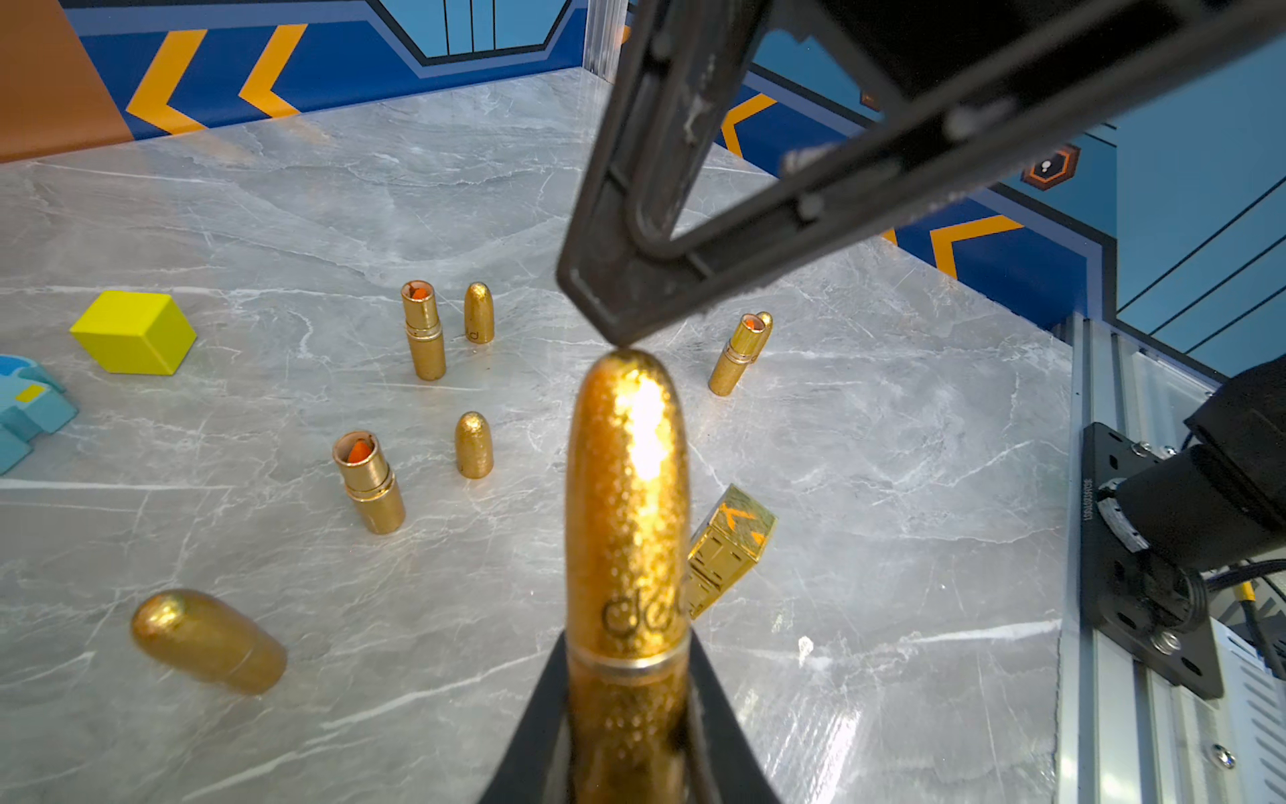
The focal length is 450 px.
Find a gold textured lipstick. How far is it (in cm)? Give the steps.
Location: (627, 450)
Edge pixels: (566, 576), (684, 576)
Size in pixels = 684 − 566 = 118 px
True size ≈ 1.7 cm
Depth = focal length × true size ÷ size in pixels = 450 × 1.7 ÷ 118 = 6.5 cm
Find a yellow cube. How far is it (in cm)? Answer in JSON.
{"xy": [131, 330], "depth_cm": 22.3}
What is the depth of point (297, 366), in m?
0.27
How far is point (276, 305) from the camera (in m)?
0.29
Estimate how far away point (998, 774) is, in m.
0.21
